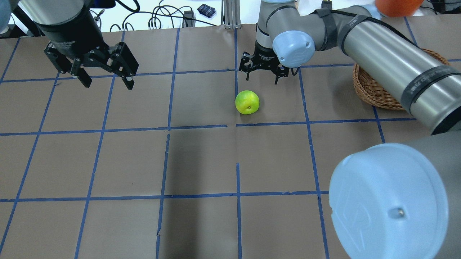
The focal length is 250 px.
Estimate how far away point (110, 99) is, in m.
0.956
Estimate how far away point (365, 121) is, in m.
0.865
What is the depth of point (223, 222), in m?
0.752
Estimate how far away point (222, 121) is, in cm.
89.4
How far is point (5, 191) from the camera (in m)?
0.830
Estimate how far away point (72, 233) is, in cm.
76.7
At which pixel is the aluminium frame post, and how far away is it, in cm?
(231, 8), 97.3 cm
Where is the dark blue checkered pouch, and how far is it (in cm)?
(207, 11), 121.0 cm
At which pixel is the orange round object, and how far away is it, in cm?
(393, 8), 109.7 cm
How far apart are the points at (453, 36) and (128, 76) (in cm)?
121.7
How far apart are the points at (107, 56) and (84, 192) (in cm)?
56.5
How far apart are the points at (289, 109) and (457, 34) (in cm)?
75.4
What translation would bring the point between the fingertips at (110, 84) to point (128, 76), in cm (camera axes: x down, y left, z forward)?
-0.9, -5.2, -3.7
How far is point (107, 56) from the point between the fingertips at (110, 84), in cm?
9.8
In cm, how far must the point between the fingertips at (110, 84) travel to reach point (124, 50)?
11.6
